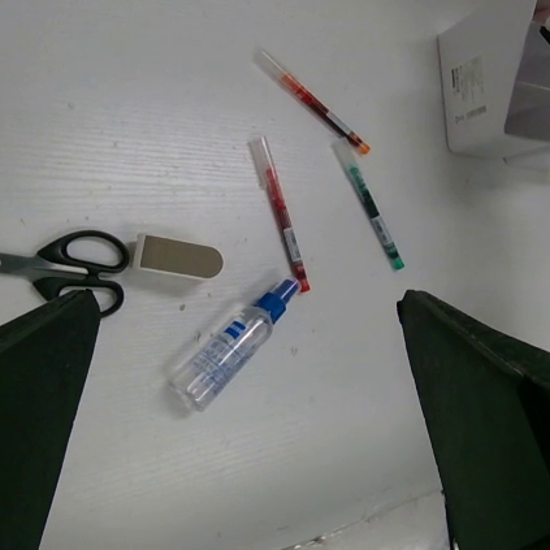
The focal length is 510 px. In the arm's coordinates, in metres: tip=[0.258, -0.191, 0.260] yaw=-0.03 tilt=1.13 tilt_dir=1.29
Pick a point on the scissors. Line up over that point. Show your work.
Scissors: at (44, 269)
Spot straight below the gripper: (96, 321)
Offset right in the picture: about -0.038 m
Offset up in the picture: about 0.035 m
Picture right, in the arm's axes = (cos(yaw), sin(yaw)) = (cos(-0.03), sin(-0.03)) = (1.000, -0.030)
Picture up, in the arm's axes = (-sin(yaw), cos(yaw)) = (0.030, 1.000)
Move = offset right * picture right + offset up * picture up = -0.038 * (1.000, -0.030) + 0.035 * (0.030, 1.000) = (-0.037, 0.036) m
Goal = tip + move = (0.258, -0.191) + (-0.037, 0.036) = (0.221, -0.155) m
Distance to move = sqrt((-0.037)^2 + 0.036^2) = 0.052 m
Lined up already (within 0.02 m)? 0.052 >= 0.02, so no
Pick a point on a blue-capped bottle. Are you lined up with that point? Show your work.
Blue-capped bottle: at (208, 371)
Spot straight below the gripper: (96, 321)
Offset right in the picture: about 0.079 m
Offset up in the picture: about -0.037 m
Picture right, in the arm's axes = (cos(yaw), sin(yaw)) = (cos(-0.03), sin(-0.03)) = (1.000, -0.030)
Picture up, in the arm's axes = (-sin(yaw), cos(yaw)) = (0.030, 1.000)
Move = offset right * picture right + offset up * picture up = 0.079 * (1.000, -0.030) + (-0.037) * (0.030, 1.000) = (0.078, -0.039) m
Goal = tip + move = (0.258, -0.191) + (0.078, -0.039) = (0.336, -0.230) m
Distance to move = sqrt(0.078^2 + (-0.039)^2) = 0.087 m
Lined up (within 0.02 m)? 0.087 >= 0.02, so no
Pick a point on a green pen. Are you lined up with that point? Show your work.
Green pen: at (345, 154)
Spot straight below the gripper: (96, 321)
Offset right in the picture: about 0.222 m
Offset up in the picture: about 0.163 m
Picture right, in the arm's axes = (cos(yaw), sin(yaw)) = (cos(-0.03), sin(-0.03)) = (1.000, -0.030)
Picture up, in the arm's axes = (-sin(yaw), cos(yaw)) = (0.030, 1.000)
Move = offset right * picture right + offset up * picture up = 0.222 * (1.000, -0.030) + 0.163 * (0.030, 1.000) = (0.227, 0.156) m
Goal = tip + move = (0.258, -0.191) + (0.227, 0.156) = (0.485, -0.035) m
Distance to move = sqrt(0.227^2 + 0.156^2) = 0.275 m
Lined up (within 0.02 m)? 0.275 >= 0.02, so no
